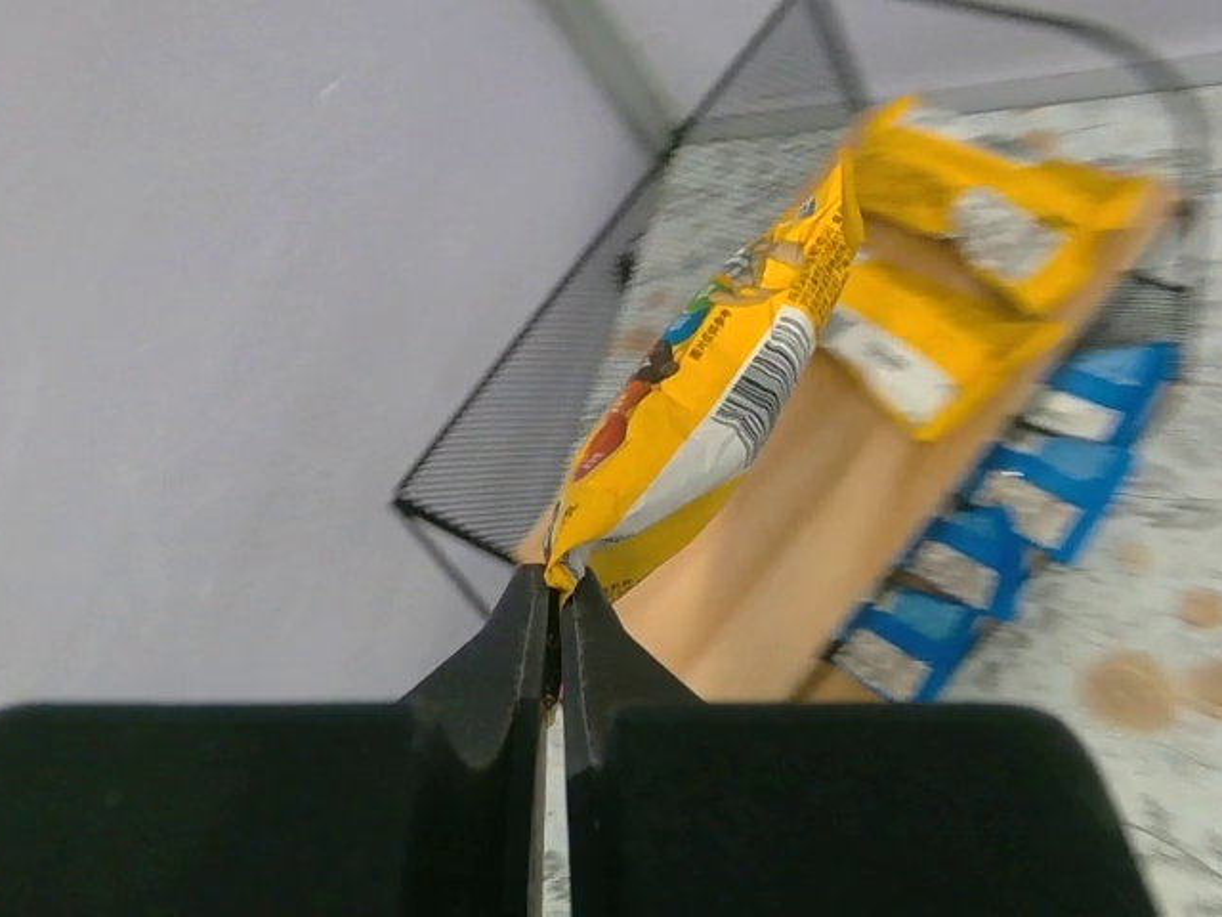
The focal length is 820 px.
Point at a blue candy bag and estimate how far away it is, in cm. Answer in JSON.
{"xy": [1096, 402], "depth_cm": 41.7}
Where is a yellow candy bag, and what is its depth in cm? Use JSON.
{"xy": [932, 348], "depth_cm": 31.1}
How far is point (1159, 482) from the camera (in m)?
0.423
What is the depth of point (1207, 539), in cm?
40.3
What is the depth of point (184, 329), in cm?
43.6
